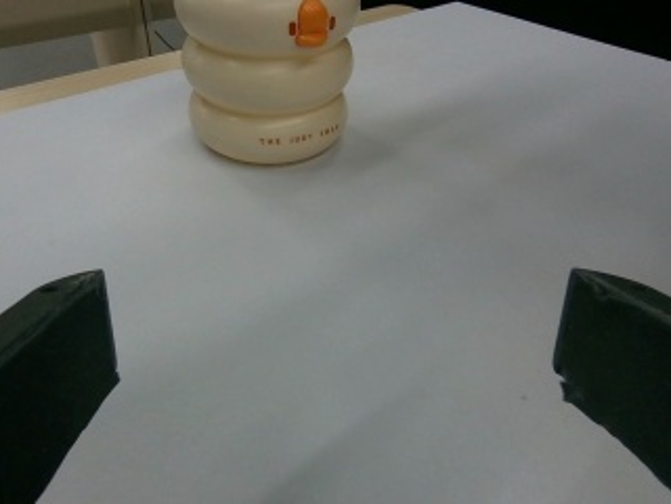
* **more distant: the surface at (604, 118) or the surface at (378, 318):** The surface at (604, 118)
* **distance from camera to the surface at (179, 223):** 9 inches
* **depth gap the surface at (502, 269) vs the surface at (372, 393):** 2 inches
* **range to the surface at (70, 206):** 9 inches
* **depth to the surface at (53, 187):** 10 inches
